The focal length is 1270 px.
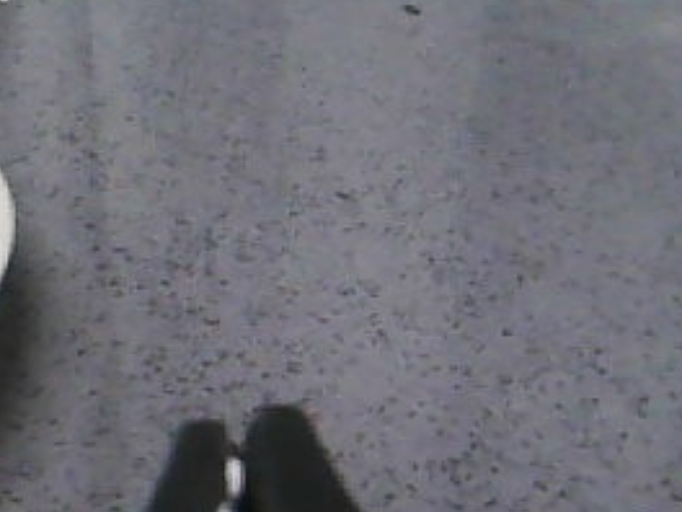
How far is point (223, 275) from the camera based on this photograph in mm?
316

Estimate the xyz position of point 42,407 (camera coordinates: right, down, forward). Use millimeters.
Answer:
(-62, 31, 262)

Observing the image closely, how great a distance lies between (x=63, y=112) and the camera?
39.2 cm

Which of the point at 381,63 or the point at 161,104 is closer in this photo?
the point at 161,104

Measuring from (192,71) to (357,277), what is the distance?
0.463 feet

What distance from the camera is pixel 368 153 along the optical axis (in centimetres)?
38.8

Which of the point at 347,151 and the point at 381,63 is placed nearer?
the point at 347,151

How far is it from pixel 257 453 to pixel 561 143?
1.042 feet

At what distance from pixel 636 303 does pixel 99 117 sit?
0.559 feet

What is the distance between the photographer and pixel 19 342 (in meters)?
0.28

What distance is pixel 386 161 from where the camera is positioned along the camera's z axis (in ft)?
1.26

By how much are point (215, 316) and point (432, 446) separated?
0.207 ft

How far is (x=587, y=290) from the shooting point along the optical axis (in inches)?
12.98

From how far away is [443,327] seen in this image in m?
0.31

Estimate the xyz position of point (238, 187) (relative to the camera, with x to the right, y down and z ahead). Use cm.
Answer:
(-2.9, -1.9, 36.0)

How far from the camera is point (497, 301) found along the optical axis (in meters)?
0.32

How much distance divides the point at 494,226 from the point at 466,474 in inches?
4.25

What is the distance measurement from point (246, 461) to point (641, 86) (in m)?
0.39

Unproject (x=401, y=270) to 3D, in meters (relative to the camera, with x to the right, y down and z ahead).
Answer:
(0.015, 0.003, 0.328)

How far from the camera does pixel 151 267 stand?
1.033 ft
